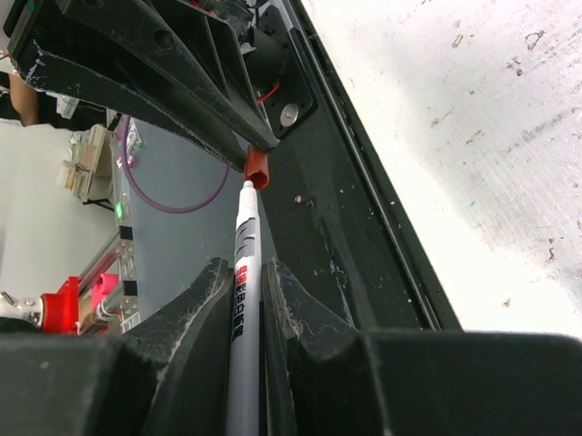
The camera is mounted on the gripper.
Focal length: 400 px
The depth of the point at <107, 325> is 803 millimeters.
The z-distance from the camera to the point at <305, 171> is 454 millimeters.
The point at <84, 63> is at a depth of 172 millimeters.
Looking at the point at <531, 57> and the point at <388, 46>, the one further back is the point at <388, 46>.
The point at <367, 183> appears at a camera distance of 394 millimeters.
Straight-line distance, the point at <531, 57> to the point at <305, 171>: 229 millimeters.
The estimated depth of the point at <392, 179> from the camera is 373 millimeters.
